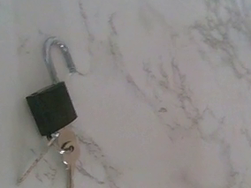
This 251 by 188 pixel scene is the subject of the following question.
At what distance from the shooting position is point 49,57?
25.0cm

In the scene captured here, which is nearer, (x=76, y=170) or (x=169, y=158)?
(x=76, y=170)

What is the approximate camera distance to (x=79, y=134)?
26.6 centimetres

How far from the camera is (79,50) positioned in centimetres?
27.6

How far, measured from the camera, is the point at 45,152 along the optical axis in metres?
0.24

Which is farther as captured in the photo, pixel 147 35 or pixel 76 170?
pixel 147 35

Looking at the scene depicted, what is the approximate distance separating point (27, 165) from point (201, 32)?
11.90 inches

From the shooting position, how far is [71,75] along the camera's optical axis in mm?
266

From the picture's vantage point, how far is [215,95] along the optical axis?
18.15 inches

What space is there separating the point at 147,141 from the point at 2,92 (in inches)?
6.09

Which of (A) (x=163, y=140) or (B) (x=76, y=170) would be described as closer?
(B) (x=76, y=170)

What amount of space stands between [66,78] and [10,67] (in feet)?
0.15

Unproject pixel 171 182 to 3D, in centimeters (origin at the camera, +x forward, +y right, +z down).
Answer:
(35.7, 4.9, 9.5)

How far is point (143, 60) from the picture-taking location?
0.34 m

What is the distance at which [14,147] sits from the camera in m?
0.22

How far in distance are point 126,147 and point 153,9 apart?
147 millimetres

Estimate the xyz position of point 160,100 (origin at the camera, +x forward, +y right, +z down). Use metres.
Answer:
(0.357, 0.036, 0.007)

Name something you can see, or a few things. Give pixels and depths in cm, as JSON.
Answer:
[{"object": "key", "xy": [68, 163], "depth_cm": 24.5}, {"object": "black padlock", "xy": [51, 109], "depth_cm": 23.1}]
